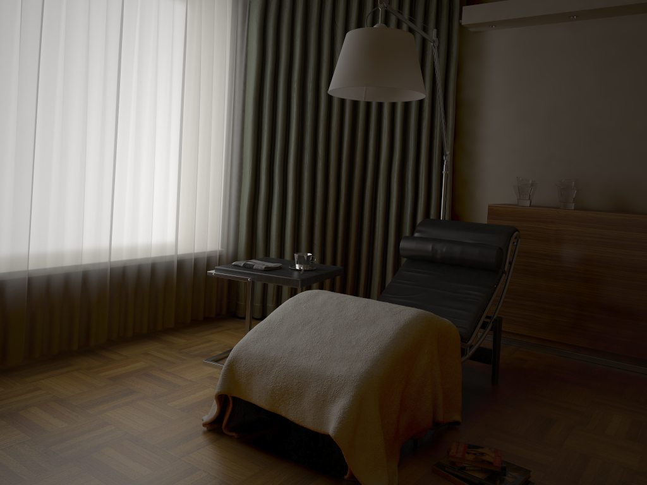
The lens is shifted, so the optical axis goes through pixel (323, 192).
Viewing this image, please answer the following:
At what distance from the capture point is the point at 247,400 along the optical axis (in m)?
2.04

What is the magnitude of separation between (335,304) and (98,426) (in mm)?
1039

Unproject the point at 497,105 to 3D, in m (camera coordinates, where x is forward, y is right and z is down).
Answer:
(4.09, 1.28, -0.64)

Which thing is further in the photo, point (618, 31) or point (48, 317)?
point (618, 31)

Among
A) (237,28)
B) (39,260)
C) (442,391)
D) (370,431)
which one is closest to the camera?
(370,431)

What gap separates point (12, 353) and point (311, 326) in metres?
1.55

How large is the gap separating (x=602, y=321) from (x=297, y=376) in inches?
86.3

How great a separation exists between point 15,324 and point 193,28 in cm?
197

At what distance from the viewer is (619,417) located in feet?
8.33

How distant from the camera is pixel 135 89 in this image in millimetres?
3193

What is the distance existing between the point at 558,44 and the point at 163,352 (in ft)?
10.6

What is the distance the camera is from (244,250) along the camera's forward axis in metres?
3.86

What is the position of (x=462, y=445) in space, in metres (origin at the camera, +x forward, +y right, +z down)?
(2.02, 0.50, 0.92)

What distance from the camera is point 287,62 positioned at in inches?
151

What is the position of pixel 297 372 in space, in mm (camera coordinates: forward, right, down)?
(1949, -92, 631)

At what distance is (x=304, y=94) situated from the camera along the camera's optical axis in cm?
391

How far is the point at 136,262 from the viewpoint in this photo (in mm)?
3231

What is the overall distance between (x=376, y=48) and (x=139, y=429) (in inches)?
71.5

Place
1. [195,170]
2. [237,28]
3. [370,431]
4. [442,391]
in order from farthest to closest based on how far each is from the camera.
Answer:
[237,28], [195,170], [442,391], [370,431]

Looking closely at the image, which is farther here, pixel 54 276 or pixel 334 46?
pixel 334 46

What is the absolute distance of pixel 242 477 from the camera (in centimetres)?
187

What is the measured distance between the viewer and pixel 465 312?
9.01 ft

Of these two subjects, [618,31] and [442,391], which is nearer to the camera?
[442,391]
